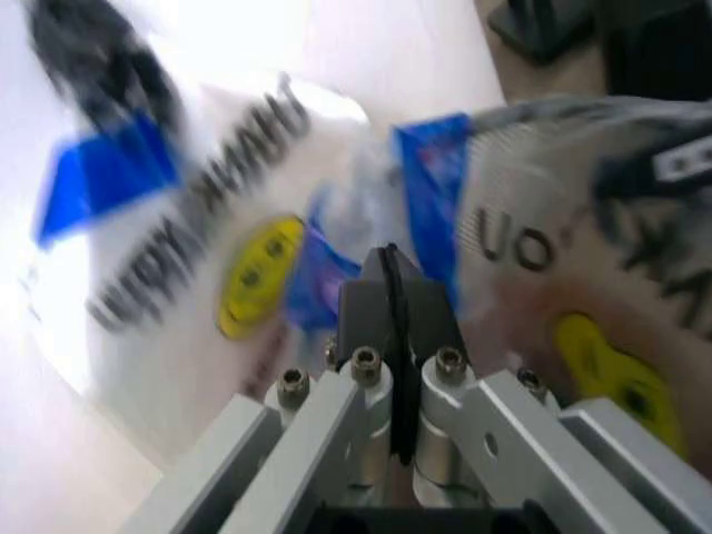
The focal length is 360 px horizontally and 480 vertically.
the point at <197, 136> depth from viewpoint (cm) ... 34.1
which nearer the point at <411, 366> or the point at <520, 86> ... point at <411, 366>
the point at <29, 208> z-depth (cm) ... 30.4
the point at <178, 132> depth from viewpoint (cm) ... 33.4
